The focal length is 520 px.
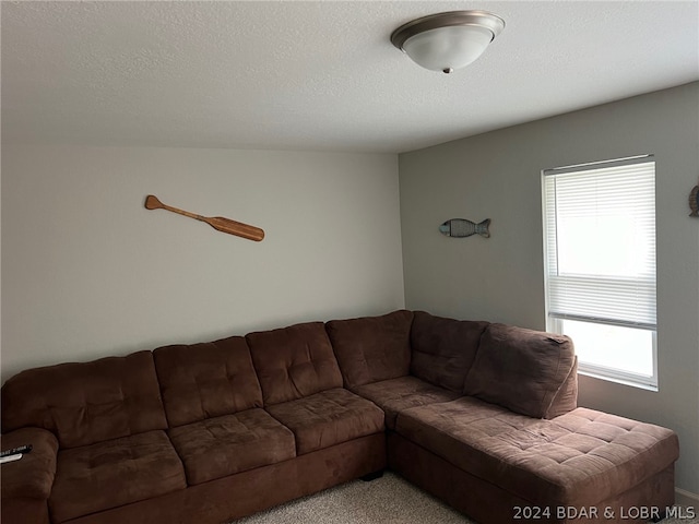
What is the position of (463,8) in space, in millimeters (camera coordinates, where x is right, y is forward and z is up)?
(367, 1678, 817)

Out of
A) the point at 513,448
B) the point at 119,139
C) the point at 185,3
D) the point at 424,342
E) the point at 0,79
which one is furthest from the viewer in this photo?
the point at 424,342

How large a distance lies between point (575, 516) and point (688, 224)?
1630 mm

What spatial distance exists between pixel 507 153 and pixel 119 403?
3.13 metres

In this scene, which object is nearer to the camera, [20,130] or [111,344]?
[20,130]

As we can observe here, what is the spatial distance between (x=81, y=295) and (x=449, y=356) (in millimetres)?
2637

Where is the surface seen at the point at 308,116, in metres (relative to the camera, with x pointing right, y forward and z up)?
(-0.24, 3.05, 0.85)

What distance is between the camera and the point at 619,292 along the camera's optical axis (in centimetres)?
318

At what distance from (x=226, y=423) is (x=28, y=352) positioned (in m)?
1.39

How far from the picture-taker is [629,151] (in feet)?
9.93

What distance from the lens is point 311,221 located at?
176 inches

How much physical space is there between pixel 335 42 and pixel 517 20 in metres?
0.63

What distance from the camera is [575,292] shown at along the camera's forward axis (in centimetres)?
344

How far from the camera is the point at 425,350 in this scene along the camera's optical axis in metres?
4.11

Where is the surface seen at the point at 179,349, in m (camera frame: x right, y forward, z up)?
(-1.18, 3.62, -0.61)

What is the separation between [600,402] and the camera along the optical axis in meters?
3.29

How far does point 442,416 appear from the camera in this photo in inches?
126

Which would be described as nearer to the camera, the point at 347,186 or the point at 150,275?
the point at 150,275

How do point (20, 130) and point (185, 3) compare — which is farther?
point (20, 130)

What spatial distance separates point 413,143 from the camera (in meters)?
4.25

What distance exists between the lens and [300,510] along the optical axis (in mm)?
3107

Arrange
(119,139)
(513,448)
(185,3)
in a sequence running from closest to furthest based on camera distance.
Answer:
1. (185,3)
2. (513,448)
3. (119,139)

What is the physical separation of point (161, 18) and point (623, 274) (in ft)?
9.33
